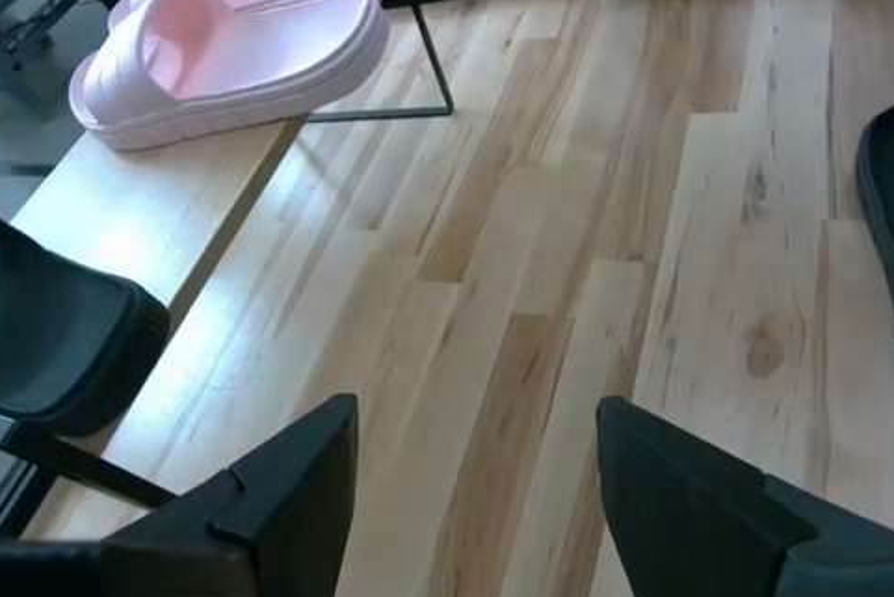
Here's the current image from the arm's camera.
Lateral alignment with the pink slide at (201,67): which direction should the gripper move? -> left
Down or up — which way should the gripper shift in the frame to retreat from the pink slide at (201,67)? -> down
